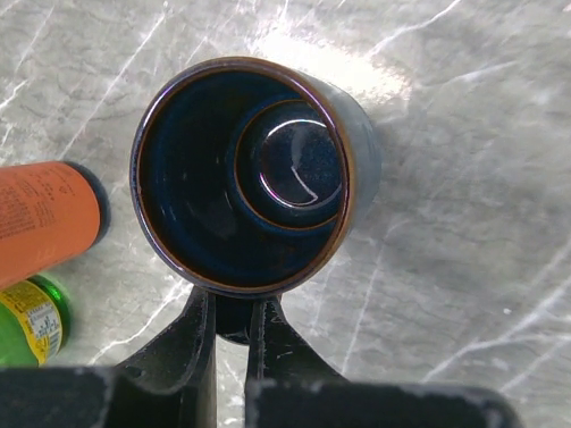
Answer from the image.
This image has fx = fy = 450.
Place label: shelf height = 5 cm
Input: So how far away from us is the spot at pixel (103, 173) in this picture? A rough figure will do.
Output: Around 25 cm.
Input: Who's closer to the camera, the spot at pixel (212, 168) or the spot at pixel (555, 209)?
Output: The spot at pixel (212, 168) is the nearer one.
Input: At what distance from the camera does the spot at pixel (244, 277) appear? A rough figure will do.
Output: Roughly 13 cm.
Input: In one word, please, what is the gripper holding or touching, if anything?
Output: Mug
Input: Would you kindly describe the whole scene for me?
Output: The view looks down on a grey, white-veined surface with a glossy dark blue mug that has a brown rim. To the left, partly out of view, are an orange cylindrical item with a dark end and a green item with a yellow label. Dark gripper fingers reach in from the bottom edge.
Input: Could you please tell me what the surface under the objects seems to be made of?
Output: Marble or marble-look stone
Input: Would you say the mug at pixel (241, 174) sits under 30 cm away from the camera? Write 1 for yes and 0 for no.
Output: 1
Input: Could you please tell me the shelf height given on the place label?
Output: The shelf height on the label is 5 cm.
